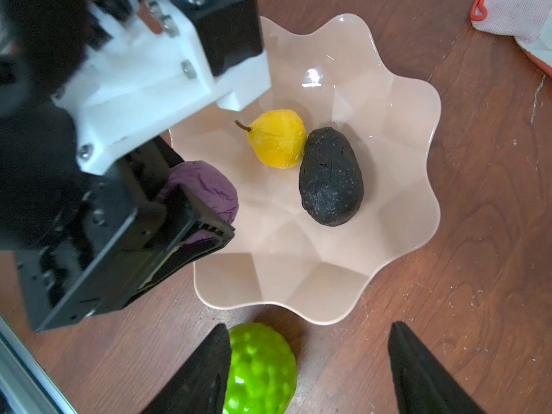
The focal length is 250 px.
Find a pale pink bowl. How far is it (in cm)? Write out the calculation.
Location: (412, 227)
Opposite edges: (305, 34), (305, 320)
Size in the image = 320 - 34 = 286 px
Real size ≈ 24.0 cm
Distance from the camera = focal length · real size / size in the image = 250 · 24.0 / 286 = 21.0 cm
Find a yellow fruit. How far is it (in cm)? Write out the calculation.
Location: (275, 140)
Opposite edges: (253, 148), (305, 130)
Size in the image = √((305 - 253)² + (148 - 130)²) = 55 px
Real size ≈ 5.1 cm
Distance from the camera = focal length · real size / size in the image = 250 · 5.1 / 55 = 23.2 cm
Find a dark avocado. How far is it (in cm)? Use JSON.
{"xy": [330, 176], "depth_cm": 20.5}
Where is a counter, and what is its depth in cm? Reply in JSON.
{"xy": [548, 246], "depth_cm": 23.3}
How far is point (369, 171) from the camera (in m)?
0.248
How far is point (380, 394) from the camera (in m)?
0.230
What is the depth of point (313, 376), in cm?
24.0
